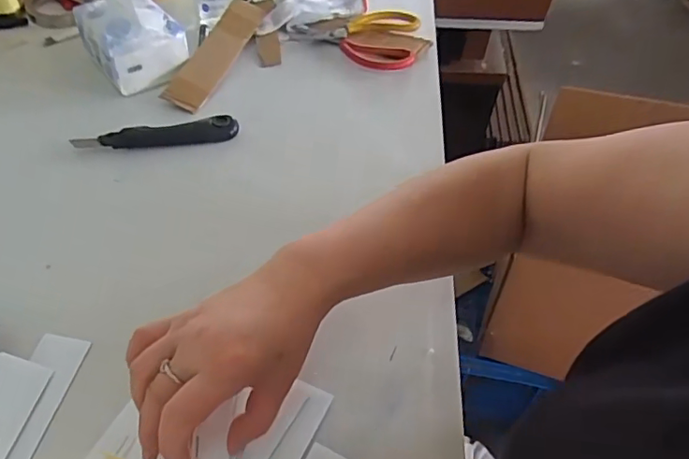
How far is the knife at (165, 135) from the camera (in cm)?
59.9
